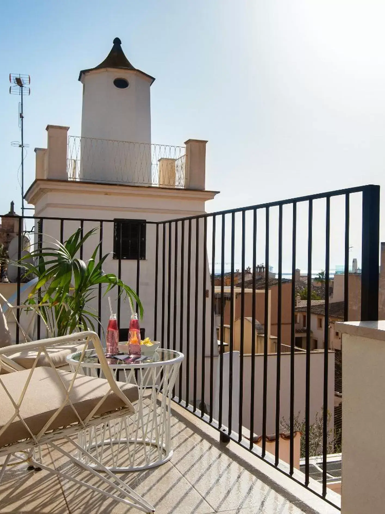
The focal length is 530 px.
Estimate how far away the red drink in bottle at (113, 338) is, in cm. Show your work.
Opposite edges: (112, 313), (112, 356)
Real size ≈ 18.8 cm
Apparent size = 356 − 313 = 43 px
Depth = focal length × real size ÷ apparent size = 530 × 18.8 ÷ 43 = 231.7 cm
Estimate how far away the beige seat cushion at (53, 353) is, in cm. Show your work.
Opposite edges: (8, 358), (83, 347)
Real size ≈ 34.4 cm
Apparent size = √((83 − 8)² + (358 − 347)²) = 76 px
Depth = focal length × real size ÷ apparent size = 530 × 34.4 ÷ 76 = 239.9 cm
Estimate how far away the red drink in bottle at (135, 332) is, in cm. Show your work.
Opposite edges: (133, 312), (135, 357)
Real size ≈ 20.2 cm
Apparent size = √((135 − 133)² + (357 − 312)²) = 45 px
Depth = focal length × real size ÷ apparent size = 530 × 20.2 ÷ 45 = 237.9 cm
